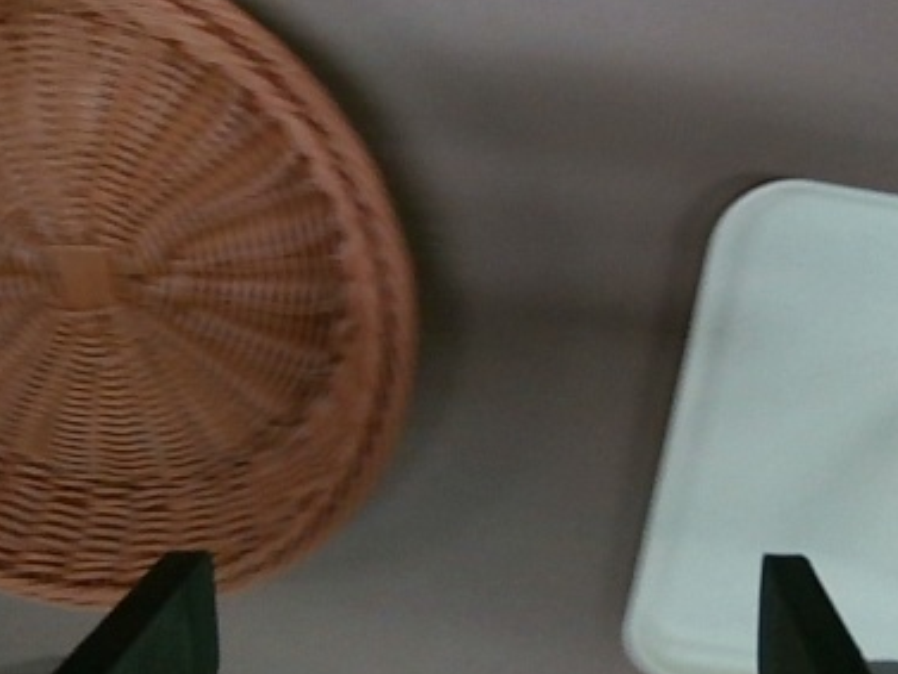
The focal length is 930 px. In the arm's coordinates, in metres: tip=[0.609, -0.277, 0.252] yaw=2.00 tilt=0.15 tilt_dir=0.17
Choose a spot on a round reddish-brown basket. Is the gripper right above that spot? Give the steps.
Round reddish-brown basket: at (105, 279)
Where the gripper would land: (553, 214)
Error right in the image ~ -0.194 m
Error up in the image ~ -0.025 m
Image right, in the arm's axes = (cos(yaw), sin(yaw)) = (cos(2.00), sin(2.00)) = (-0.416, 0.909)
Image up, in the arm's axes = (-sin(yaw), cos(yaw)) = (-0.909, -0.416)
Move = error right * image right + error up * image up = -0.194 * (-0.416, 0.909) + (-0.025) * (-0.909, -0.416) = (0.103, -0.166) m
Target = tip + move = (0.609, -0.277) + (0.103, -0.166) = (0.712, -0.443) m
Distance to move = sqrt(0.103**2 + (-0.166)**2) = 0.195 m
Lined up (within 0.02 m)? 0.195 >= 0.02, so no
